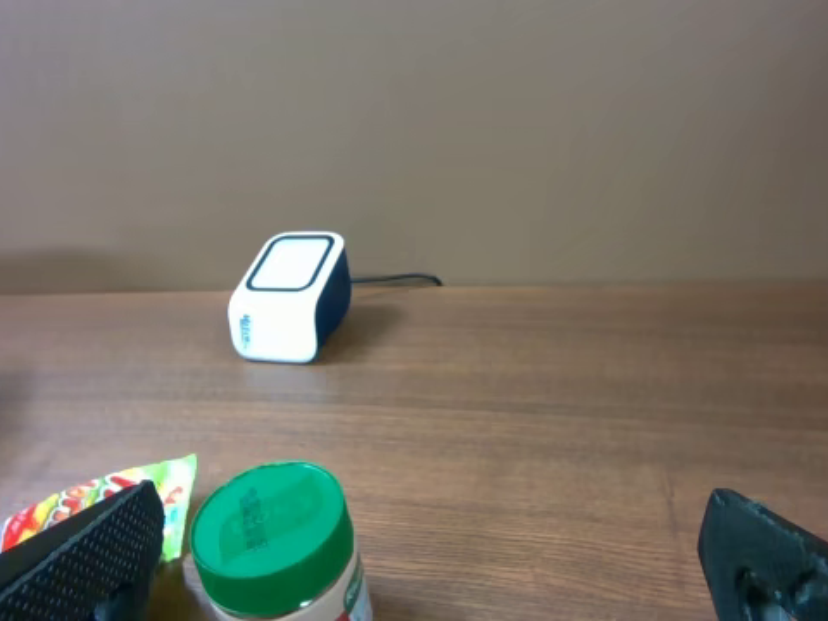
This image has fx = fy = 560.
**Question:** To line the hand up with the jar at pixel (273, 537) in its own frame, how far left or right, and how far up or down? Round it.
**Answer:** 6 cm to the left and 10 cm down.

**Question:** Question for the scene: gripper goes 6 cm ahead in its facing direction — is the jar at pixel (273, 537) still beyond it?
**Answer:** Yep.

